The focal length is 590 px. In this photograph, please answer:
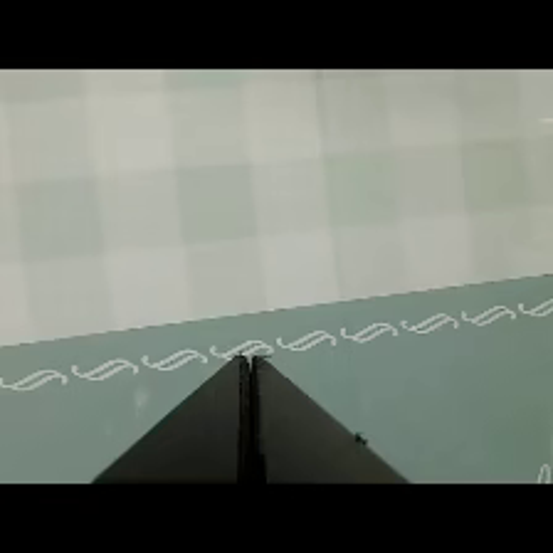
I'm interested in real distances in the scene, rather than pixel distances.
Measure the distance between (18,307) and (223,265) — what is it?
0.336 ft

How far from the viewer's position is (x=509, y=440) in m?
0.328

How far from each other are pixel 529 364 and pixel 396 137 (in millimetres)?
147

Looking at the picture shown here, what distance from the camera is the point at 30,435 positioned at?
289 mm

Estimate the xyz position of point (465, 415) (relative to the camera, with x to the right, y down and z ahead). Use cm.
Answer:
(11.4, 7.1, 32.5)

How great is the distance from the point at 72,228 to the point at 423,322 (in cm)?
19.0

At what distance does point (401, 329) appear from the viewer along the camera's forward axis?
0.320 meters

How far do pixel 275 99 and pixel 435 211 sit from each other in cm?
10.5

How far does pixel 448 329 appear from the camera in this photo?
0.324m

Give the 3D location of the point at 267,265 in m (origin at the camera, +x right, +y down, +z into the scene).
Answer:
(0.005, -0.011, 0.308)

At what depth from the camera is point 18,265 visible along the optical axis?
0.289 metres

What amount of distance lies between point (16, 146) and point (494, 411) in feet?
0.940

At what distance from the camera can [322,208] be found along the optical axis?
1.028 feet

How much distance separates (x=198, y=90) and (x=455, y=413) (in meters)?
0.220

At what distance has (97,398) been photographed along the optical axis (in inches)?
11.57

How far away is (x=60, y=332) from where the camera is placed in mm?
291

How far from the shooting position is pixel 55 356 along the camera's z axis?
0.955 ft

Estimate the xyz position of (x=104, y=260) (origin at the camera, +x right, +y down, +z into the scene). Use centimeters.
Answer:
(-7.6, -1.3, 29.5)
